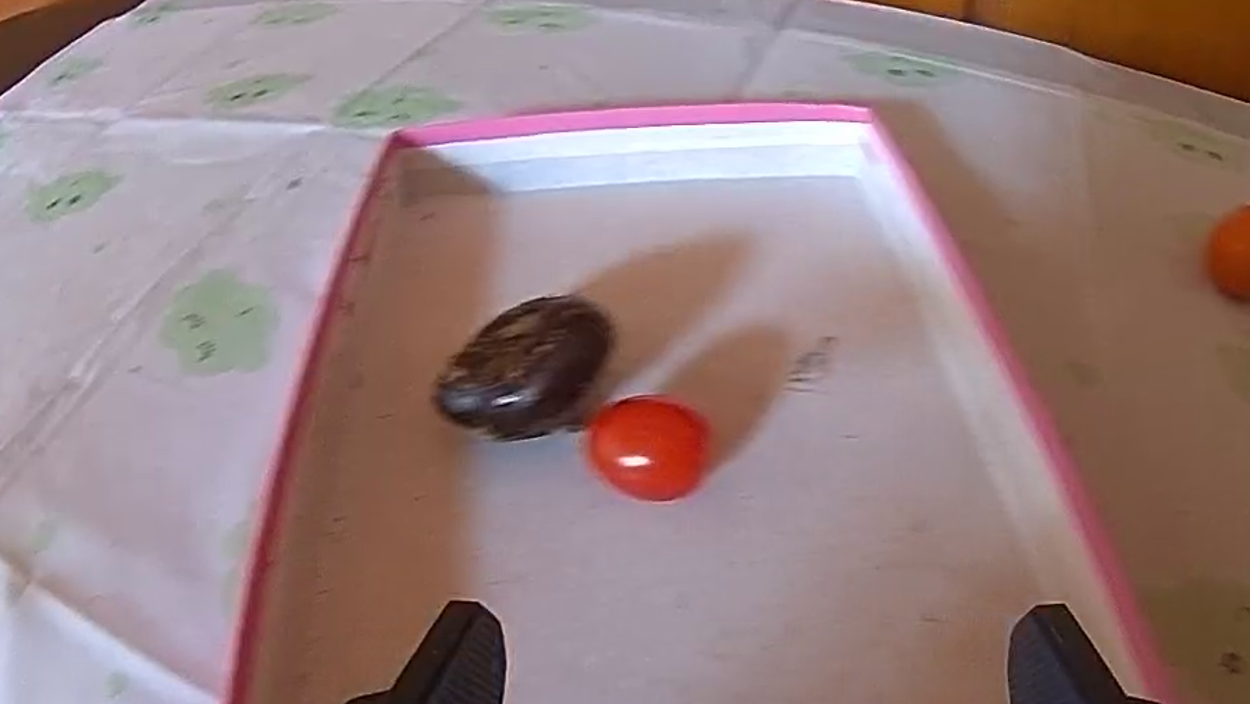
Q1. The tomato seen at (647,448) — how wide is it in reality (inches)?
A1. 1.2 inches

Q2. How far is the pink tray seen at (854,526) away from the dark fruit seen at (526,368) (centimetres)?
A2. 9.3 centimetres

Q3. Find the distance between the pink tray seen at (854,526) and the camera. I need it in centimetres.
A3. 21.8 centimetres

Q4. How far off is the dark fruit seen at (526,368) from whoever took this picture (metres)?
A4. 0.209 metres

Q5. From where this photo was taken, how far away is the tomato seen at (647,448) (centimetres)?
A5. 20.5 centimetres

